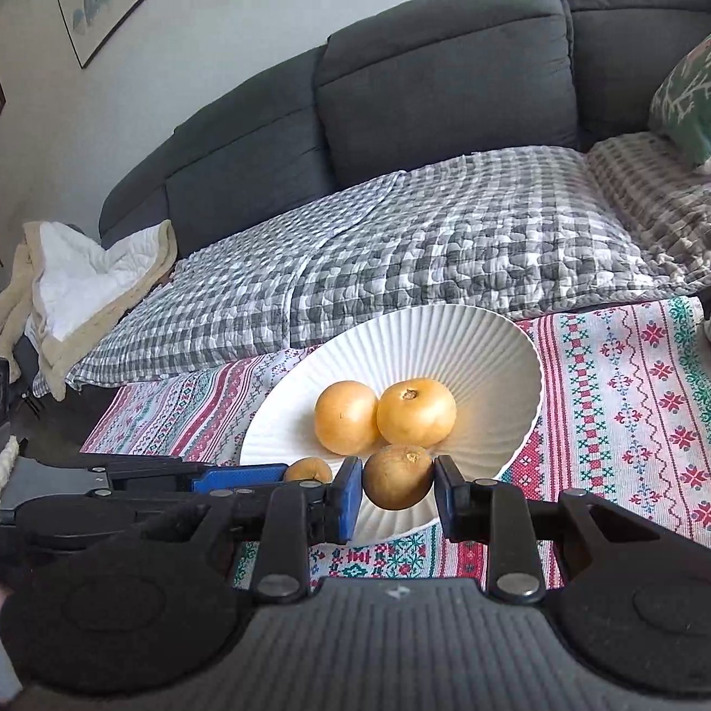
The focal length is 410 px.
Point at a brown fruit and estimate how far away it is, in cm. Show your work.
Position in the image: (398, 477)
Edges: (397, 444), (397, 510)
Apparent size = 510 - 444 = 66 px
Physical size: about 2.2 cm
Distance = focal length * physical size / apparent size = 410 * 2.2 / 66 = 13.7 cm
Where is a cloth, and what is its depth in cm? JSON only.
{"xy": [639, 423], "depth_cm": 21.2}
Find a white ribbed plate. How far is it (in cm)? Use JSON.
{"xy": [471, 349], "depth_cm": 29.1}
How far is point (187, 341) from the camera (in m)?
0.505
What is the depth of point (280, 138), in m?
0.859
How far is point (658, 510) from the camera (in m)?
0.164
